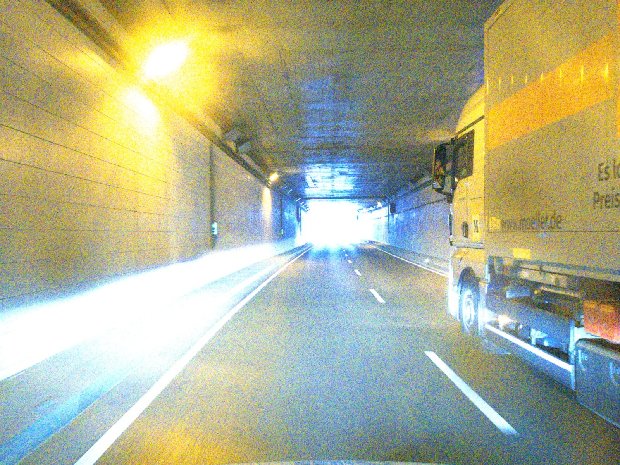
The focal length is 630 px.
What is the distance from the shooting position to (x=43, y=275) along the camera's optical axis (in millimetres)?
6357

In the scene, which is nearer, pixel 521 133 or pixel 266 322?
pixel 521 133

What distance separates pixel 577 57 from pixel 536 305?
244 cm

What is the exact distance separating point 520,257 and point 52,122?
16.8 feet

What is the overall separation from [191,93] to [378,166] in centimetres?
1939

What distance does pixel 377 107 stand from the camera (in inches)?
663

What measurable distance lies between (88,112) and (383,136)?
15.3 meters

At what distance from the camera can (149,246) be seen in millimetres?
10559

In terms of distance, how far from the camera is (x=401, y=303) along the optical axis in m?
13.4

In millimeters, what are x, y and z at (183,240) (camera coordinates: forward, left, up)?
(13206, 2670, -158)

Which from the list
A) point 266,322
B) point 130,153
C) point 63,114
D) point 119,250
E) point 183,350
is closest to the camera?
point 63,114

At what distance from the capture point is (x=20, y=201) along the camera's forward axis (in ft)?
19.4

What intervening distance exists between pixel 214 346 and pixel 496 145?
4291 millimetres

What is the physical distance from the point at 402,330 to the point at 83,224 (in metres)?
4.97

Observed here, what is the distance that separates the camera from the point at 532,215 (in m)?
6.11

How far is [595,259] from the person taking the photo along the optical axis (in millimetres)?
4834

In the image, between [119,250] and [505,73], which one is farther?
[119,250]

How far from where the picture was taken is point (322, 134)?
832 inches

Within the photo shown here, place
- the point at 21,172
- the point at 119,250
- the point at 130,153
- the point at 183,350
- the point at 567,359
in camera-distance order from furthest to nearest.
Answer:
the point at 130,153 > the point at 119,250 > the point at 183,350 > the point at 21,172 > the point at 567,359

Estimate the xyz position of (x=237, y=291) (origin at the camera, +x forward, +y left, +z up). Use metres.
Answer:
(15.41, 1.79, -1.38)

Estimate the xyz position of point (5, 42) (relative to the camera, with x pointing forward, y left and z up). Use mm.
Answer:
(5592, 2728, 1618)

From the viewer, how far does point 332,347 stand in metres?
8.39
